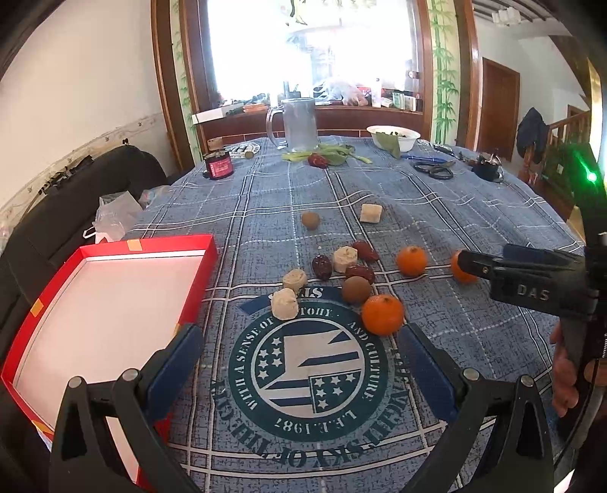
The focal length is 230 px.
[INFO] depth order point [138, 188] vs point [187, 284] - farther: point [138, 188]
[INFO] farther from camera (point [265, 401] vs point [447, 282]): point [447, 282]
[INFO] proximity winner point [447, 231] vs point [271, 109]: point [447, 231]
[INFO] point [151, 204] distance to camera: 40.4 centimeters
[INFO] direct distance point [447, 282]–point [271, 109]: 49.9 centimeters
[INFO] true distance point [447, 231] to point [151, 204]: 52.8 centimeters
